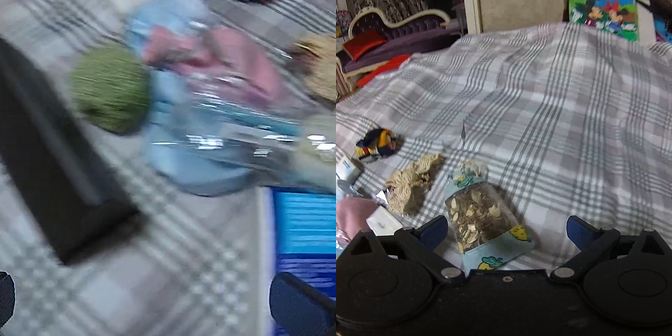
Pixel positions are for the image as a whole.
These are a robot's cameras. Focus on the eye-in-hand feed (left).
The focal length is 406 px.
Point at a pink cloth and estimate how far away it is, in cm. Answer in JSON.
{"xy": [227, 67], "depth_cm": 26.3}
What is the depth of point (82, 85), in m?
0.276
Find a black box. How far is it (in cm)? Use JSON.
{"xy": [48, 149], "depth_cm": 23.2}
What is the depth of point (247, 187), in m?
0.277
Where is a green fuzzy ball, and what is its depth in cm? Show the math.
Position in the image: (110, 89)
Opposite edges: (73, 66), (151, 107)
Size in pixels = √((151 - 73)² + (107 - 66)²) = 88 px
True size ≈ 6.4 cm
Depth = focal length × true size / size in pixels = 406 × 6.4 / 88 = 29.5 cm
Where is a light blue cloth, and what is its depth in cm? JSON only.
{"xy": [185, 153], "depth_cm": 26.4}
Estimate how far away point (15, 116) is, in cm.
25.2
